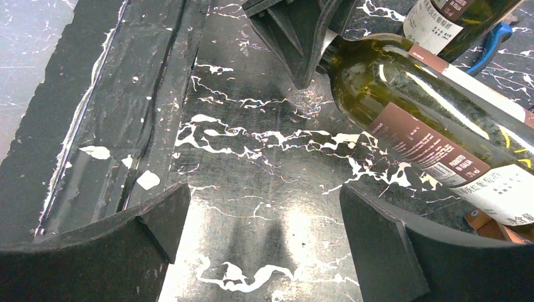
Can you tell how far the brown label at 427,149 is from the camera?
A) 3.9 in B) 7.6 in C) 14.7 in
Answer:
B
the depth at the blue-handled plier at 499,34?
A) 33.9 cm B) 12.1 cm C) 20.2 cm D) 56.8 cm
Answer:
A
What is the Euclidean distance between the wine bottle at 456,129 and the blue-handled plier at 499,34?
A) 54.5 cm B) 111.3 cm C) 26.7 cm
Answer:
C
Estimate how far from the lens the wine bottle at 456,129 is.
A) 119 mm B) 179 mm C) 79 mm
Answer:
B
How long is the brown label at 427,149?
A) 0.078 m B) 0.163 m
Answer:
A
